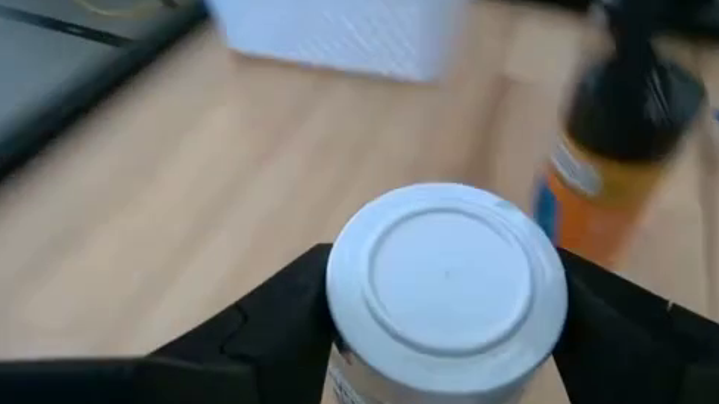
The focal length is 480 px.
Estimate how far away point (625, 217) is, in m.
0.191
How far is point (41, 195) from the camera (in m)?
0.278
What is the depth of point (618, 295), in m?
0.078
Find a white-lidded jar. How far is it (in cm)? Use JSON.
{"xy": [447, 291], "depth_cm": 8.6}
